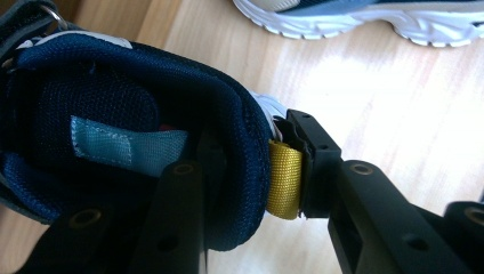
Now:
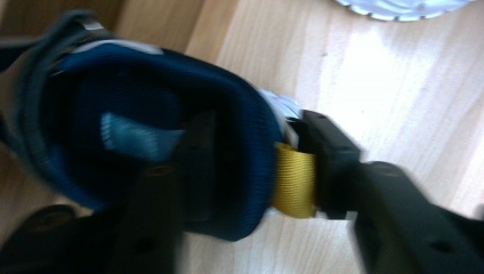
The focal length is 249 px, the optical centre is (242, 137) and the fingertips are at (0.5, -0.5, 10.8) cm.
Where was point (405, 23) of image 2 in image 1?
[311, 41]
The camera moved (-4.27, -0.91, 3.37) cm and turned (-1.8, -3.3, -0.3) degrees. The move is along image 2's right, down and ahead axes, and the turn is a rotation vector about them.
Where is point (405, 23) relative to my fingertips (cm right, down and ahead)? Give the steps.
Same point in image 1: (311, 41)
Lens distortion: small
Corrected for the turn = (311, 41) rotated by (1.8, 3.3, 0.3) degrees = (328, 30)
Parallax in x = 328 − 405 = -77 px
Pixels from centre = 328 − 242 = 86 px
Depth = (focal length × move right − pixels from centre × move ahead) / parallax = (249 × (-4.27) − 86 × 3.37) / (-77) = (-1063.23 − 289.82) / (-77) = -1353.05 / (-77) = 17.6 cm
Right of the camera ≈ 11.8 cm
Down from the camera ≈ -8.1 cm
Offset = (right, down, depth) − fingertips = (11.8, -8.1, 17.6) − (0.5, -0.5, 10.8) = (11.3, -7.6, 6.8) cm
Would closing now pinch that exact spot? no
